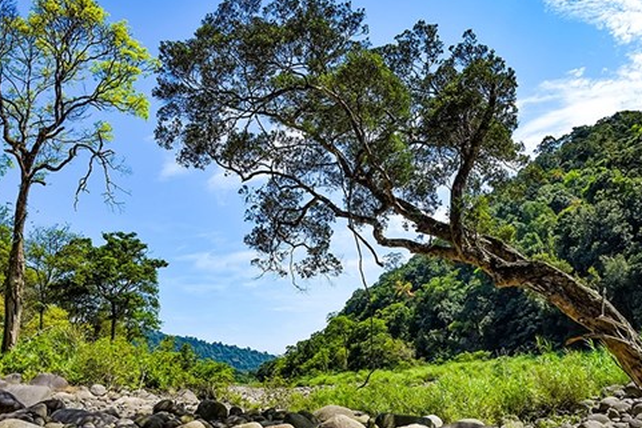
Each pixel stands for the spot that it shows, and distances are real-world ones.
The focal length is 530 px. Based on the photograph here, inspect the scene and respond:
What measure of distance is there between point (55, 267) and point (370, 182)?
23713 mm

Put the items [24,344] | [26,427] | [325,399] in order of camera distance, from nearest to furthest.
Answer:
1. [26,427]
2. [325,399]
3. [24,344]

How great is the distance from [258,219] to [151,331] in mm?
21144

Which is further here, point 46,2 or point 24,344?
point 46,2

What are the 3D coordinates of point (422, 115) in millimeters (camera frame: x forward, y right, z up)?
(8399, 1573, 1530)

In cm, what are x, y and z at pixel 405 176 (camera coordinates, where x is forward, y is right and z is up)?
(798, 125, 55)

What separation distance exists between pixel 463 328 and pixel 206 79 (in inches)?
1320

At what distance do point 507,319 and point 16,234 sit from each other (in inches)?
1266

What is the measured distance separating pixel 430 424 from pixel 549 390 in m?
2.67

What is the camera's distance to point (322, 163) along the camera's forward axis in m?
9.41

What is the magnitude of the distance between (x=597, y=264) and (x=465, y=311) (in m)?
9.42

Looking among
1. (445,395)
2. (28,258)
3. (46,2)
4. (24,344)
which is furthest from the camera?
(28,258)

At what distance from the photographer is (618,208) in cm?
3434

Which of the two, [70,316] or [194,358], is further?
[70,316]

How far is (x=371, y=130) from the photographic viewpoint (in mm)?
8138

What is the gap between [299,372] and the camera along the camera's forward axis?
2257 centimetres

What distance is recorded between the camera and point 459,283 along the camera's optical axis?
138ft

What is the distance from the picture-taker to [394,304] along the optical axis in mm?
41358

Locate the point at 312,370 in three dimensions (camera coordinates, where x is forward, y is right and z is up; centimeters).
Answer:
(2248, -34, -665)

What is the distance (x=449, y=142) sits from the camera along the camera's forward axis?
7.70 m

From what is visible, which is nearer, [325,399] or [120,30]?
[325,399]

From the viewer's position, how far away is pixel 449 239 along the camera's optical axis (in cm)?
727

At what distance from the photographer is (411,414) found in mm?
7006
